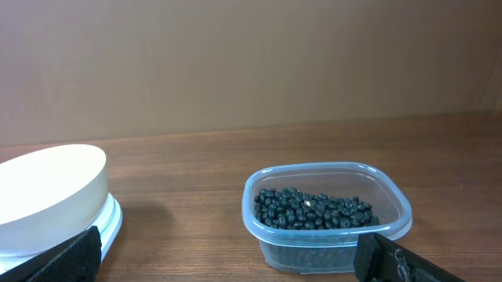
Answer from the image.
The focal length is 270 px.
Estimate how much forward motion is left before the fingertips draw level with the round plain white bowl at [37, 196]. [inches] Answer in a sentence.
The approach depth from the fingertips to the round plain white bowl at [37, 196] is about 9.1 in.
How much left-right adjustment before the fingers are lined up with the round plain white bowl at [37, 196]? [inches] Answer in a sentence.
Lining my fingers up with the round plain white bowl at [37, 196] takes a sideways move of 10.6 in to the left.
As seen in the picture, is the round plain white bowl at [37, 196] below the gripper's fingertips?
No.
